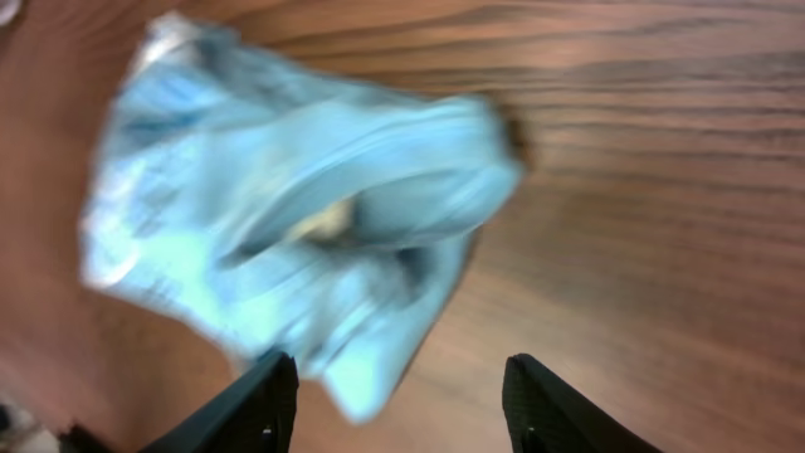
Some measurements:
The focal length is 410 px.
Q: Is the blue fabric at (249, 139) at a distance of less than 100 millimeters from the tips of the gripper fingers? Format: JSON
A: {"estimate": false}
